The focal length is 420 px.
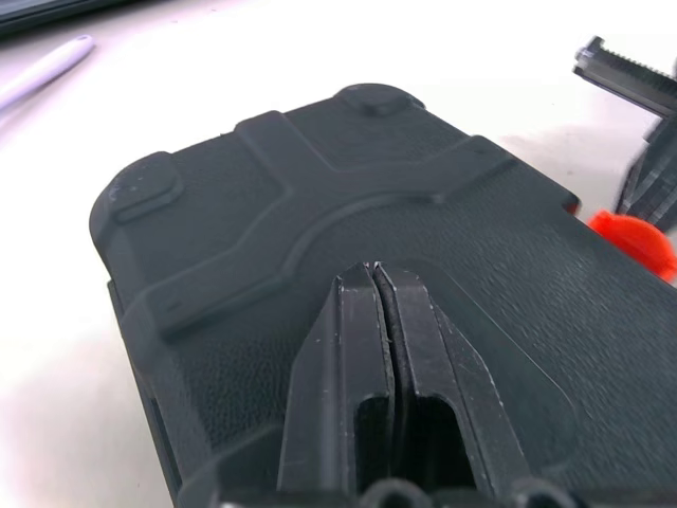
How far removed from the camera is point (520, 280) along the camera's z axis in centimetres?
11.2

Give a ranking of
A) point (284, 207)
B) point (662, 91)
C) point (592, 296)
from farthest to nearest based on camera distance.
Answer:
1. point (662, 91)
2. point (284, 207)
3. point (592, 296)

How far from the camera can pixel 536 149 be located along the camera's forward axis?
223 millimetres

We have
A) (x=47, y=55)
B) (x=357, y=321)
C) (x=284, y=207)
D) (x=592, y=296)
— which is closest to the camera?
(x=357, y=321)

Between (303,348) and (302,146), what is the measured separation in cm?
10.3

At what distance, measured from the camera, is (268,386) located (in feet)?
0.31

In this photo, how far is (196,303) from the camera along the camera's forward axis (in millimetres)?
109

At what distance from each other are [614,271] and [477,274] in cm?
3.9

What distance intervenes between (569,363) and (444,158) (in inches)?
3.21

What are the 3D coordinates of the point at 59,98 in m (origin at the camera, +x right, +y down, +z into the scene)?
(-0.191, -0.109, 0.283)

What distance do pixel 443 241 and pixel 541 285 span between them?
0.03 metres

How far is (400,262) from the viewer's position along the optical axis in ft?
0.38

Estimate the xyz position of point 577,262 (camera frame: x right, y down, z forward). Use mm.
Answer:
(68, 2, 117)

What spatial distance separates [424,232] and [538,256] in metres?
0.03

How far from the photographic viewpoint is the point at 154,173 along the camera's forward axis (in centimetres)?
14.8

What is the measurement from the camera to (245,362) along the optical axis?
9.9 cm

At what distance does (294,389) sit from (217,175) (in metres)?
0.10

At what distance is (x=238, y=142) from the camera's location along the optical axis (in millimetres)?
160

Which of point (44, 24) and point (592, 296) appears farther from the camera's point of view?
point (44, 24)

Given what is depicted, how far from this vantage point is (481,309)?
10.2cm

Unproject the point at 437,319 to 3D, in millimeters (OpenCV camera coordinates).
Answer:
(17, 11, 72)

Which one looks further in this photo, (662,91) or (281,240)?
(662,91)
